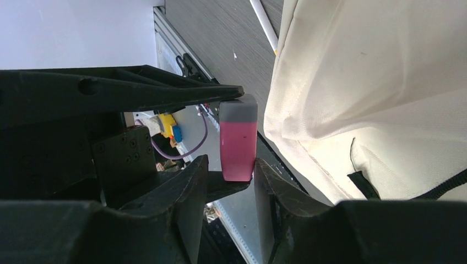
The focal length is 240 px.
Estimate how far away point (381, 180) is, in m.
0.17
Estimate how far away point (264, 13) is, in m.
0.35
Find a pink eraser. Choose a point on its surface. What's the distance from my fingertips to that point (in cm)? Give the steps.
Where the fingertips would meet: pixel (229, 159), depth ≈ 14.9 cm
Pink eraser: pixel (237, 110), depth ≈ 13.1 cm
Forward = object depth - fingertip depth = 13.1 - 14.9 = -1.8 cm
Right of the fingertips ≈ 0.5 cm
Down from the fingertips ≈ -2.9 cm
Distance = √(forward² + right² + down²) = √((-1.8)² + 0.5² + (-2.9)²) = 3.4 cm
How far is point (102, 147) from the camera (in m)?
0.14
